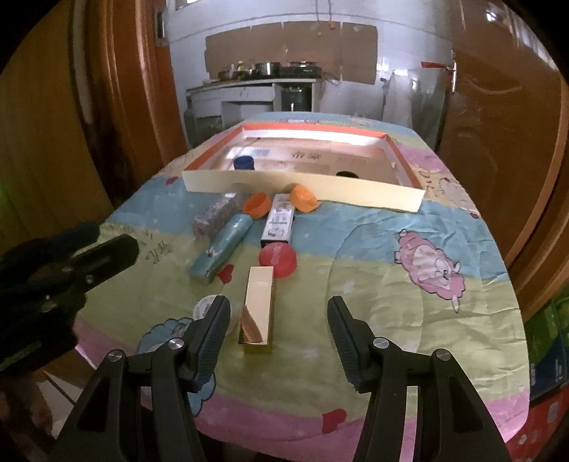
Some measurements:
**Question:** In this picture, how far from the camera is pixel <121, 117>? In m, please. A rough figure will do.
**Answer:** 0.24

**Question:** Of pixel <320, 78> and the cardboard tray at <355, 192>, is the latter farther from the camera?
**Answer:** No.

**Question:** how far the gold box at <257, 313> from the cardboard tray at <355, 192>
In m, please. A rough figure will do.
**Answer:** 0.17

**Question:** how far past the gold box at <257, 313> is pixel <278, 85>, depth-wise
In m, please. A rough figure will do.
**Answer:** 1.32

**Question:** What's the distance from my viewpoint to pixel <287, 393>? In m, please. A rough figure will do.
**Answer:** 0.11

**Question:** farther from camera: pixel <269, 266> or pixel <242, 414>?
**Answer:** pixel <269, 266>

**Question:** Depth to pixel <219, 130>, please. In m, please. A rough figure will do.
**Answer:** 1.89

